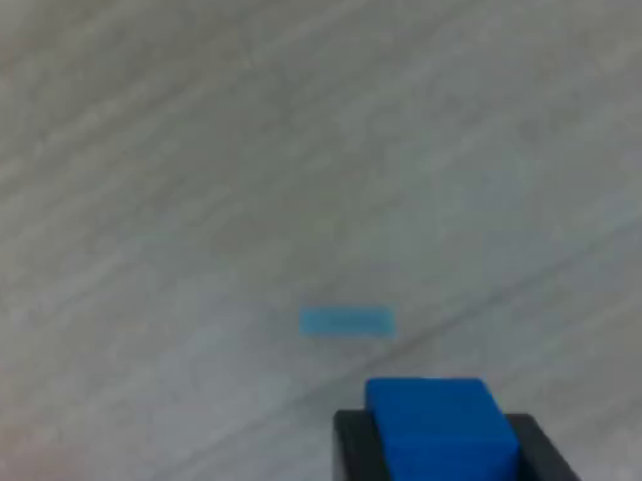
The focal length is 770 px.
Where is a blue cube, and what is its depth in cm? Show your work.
Pixel: (449, 441)
Endpoints: (380, 436), (515, 436)
Size in the image = 515 − 380 = 135 px
Actual size ≈ 2.5 cm
Distance = focal length × actual size ÷ size in the image = 770 × 2.5 ÷ 135 = 14.3 cm
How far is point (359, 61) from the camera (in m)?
0.172
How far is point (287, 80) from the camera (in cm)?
17.2
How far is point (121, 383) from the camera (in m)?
0.191
